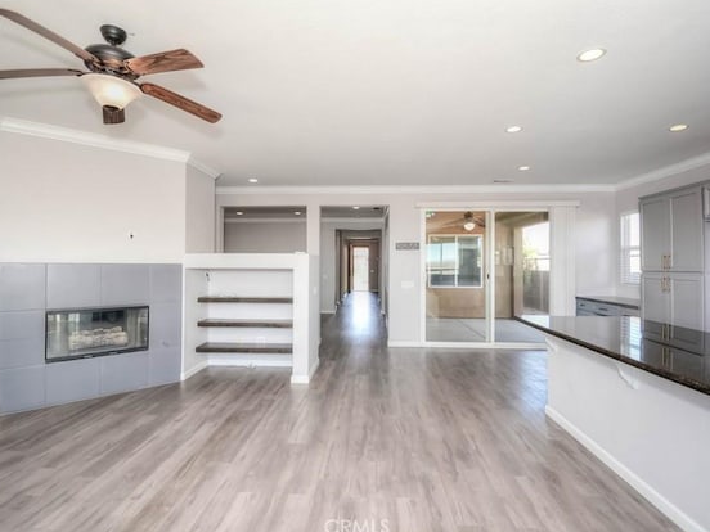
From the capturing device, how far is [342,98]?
2743 mm

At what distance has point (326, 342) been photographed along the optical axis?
20.9 ft

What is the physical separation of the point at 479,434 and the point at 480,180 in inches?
151

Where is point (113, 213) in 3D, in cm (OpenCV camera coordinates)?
(-265, -57, 376)

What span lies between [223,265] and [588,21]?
156 inches

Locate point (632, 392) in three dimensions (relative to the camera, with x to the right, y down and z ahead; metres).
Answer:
(1.78, 0.81, 2.26)

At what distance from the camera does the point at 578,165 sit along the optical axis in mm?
4603

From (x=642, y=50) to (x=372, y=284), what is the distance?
55.6 ft

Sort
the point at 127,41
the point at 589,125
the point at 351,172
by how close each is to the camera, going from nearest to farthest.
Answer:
the point at 127,41, the point at 589,125, the point at 351,172

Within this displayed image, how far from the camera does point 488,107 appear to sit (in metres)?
2.91

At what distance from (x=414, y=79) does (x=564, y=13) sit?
923mm

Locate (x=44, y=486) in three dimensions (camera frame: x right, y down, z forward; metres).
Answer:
(-1.98, 1.40, 2.19)

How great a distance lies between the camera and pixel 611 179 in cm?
536

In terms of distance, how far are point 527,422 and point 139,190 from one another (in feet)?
15.3

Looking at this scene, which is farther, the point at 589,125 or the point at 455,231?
the point at 455,231

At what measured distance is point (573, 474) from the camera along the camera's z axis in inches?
92.5

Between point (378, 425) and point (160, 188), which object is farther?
point (160, 188)

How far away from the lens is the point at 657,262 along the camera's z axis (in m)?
4.12

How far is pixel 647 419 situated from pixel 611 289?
4404 mm

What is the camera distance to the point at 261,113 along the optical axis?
3042mm

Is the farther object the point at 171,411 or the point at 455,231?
the point at 455,231

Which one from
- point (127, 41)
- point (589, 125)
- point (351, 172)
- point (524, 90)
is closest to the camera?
point (127, 41)

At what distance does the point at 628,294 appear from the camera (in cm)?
552
